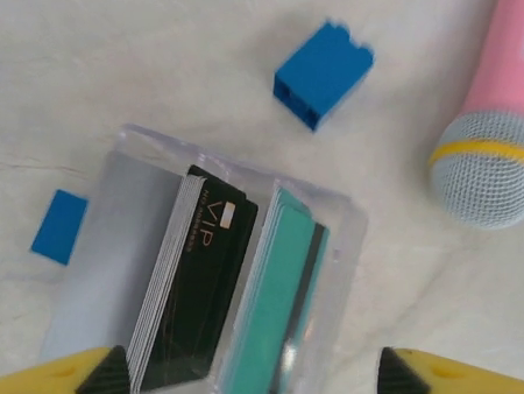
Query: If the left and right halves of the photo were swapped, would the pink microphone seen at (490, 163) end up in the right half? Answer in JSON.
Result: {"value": "no"}
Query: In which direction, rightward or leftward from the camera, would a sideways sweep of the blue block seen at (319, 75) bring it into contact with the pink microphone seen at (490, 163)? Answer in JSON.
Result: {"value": "rightward"}
